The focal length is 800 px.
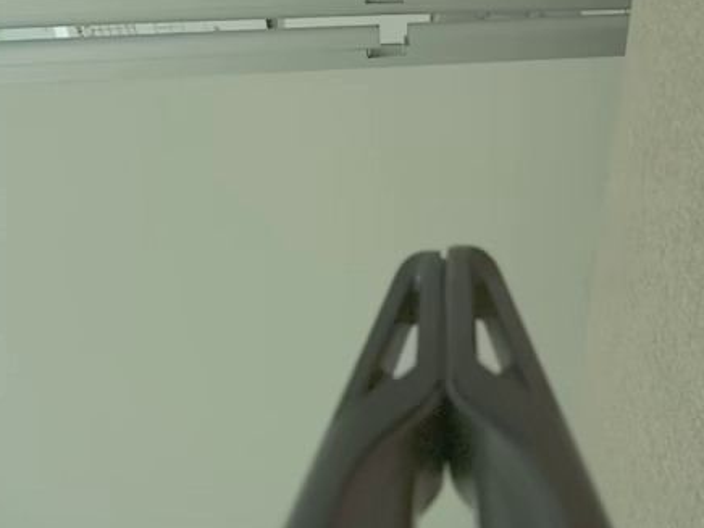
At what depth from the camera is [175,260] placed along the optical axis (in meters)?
0.823

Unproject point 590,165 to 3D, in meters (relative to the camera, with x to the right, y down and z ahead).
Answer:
(0.242, -0.099, 0.779)

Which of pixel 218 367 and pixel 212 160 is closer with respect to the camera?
pixel 212 160

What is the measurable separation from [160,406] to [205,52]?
44.0cm

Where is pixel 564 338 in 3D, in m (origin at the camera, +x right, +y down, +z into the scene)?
(0.251, 0.087, 0.919)

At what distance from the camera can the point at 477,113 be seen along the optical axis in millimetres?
743

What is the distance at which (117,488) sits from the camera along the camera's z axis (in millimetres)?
1028

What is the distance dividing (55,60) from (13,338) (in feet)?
1.078

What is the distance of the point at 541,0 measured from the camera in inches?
26.65

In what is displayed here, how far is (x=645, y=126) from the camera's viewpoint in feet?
1.175

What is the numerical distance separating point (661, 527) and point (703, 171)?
0.171m

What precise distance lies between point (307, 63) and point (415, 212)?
195mm

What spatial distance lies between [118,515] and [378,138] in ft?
2.041

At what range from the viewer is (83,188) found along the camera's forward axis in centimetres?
76.9

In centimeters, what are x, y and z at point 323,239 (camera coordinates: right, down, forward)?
(-2.5, -2.5, 81.9)

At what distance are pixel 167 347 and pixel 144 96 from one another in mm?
298

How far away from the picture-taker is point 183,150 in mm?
750

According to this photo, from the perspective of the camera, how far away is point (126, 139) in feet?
2.432

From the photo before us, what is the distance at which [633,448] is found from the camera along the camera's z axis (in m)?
0.394
